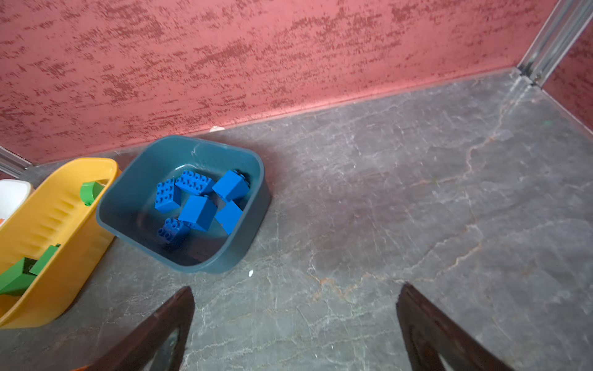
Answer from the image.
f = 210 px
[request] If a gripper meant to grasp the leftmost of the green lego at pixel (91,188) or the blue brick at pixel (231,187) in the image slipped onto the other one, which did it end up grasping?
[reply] the blue brick
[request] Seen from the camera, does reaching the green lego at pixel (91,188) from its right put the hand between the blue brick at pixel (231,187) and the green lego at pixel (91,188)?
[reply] yes
